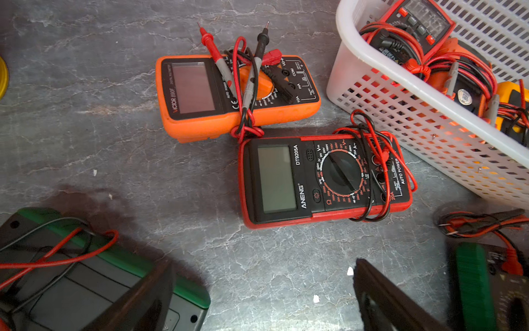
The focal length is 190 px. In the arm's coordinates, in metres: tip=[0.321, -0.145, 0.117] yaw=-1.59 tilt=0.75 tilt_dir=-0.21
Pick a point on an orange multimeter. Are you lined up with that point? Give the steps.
Orange multimeter: pixel (192, 88)
Where the gripper would land if lowered vertically: (245, 243)
Error right in the picture ~ -0.059 m
Error up in the picture ~ 0.136 m
Picture right, in the arm's axes = (cos(yaw), sin(yaw)) = (cos(-1.59), sin(-1.59)) = (-0.019, -1.000)
Picture up, in the arm's axes = (-sin(yaw), cos(yaw)) = (1.000, -0.019)
Move = error right * picture right + error up * picture up = -0.059 * (-0.019, -1.000) + 0.136 * (1.000, -0.019) = (0.137, 0.056) m
Target = tip + move = (0.321, -0.145) + (0.137, 0.056) = (0.458, -0.089) m
Distance to move = sqrt(0.137**2 + 0.056**2) = 0.148 m
Lined up (within 0.02 m)? 0.148 >= 0.02, so no
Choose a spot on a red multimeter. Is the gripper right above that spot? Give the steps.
Red multimeter: pixel (323, 181)
Where the gripper would land if lowered vertically: (245, 243)
Error right in the picture ~ 0.076 m
Error up in the picture ~ 0.058 m
Picture right, in the arm's axes = (cos(yaw), sin(yaw)) = (cos(-1.59), sin(-1.59)) = (-0.019, -1.000)
Picture up, in the arm's axes = (-sin(yaw), cos(yaw)) = (1.000, -0.019)
Move = error right * picture right + error up * picture up = 0.076 * (-0.019, -1.000) + 0.058 * (1.000, -0.019) = (0.057, -0.077) m
Target = tip + move = (0.321, -0.145) + (0.057, -0.077) = (0.378, -0.222) m
Distance to move = sqrt(0.057**2 + (-0.077)**2) = 0.096 m
Lined up (within 0.02 m)? 0.096 >= 0.02, so no
